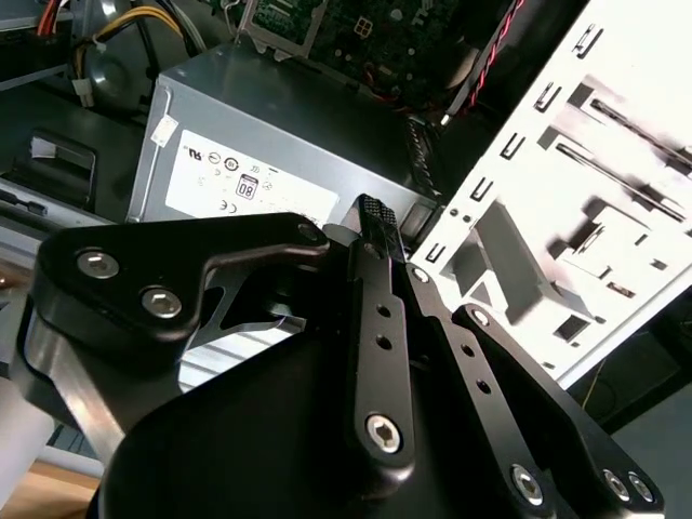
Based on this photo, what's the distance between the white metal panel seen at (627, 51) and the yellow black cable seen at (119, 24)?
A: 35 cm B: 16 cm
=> A
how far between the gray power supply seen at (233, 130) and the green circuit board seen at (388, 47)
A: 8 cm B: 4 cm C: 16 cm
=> C
